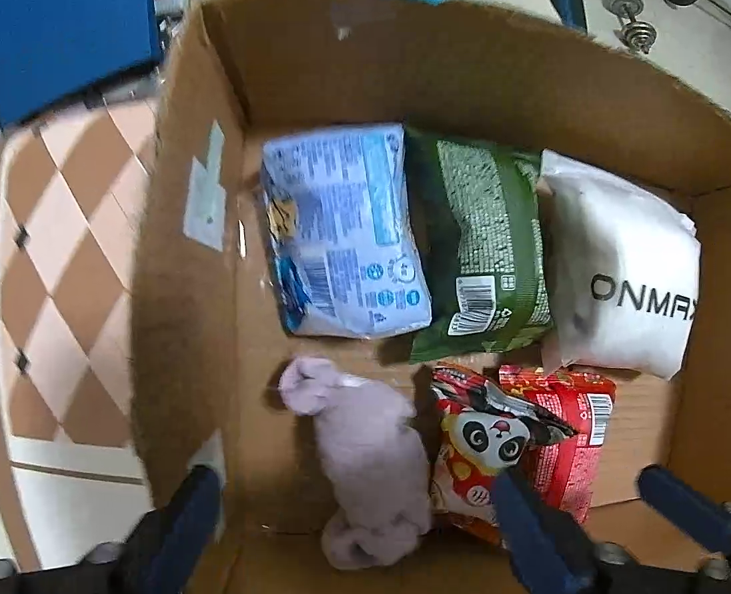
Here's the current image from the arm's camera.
distance camera to the lilac plush toy at (366, 458)	0.167 m.
the orange panda-print snack bag at (476, 445) depth estimate	0.169 m.
distance camera to the pale blue printed plastic pack at (343, 231)	0.166 m.
more distant: the spot at pixel (603, 489) or the red foil snack packet at (563, 431)	The spot at pixel (603, 489).
depth of the dark green crinkled foil bag at (479, 251)	0.168 m.
measured depth of the spot at pixel (693, 454)	0.210 m.
camera-to-open brown cardboard box at (486, 71) distance	0.149 m.
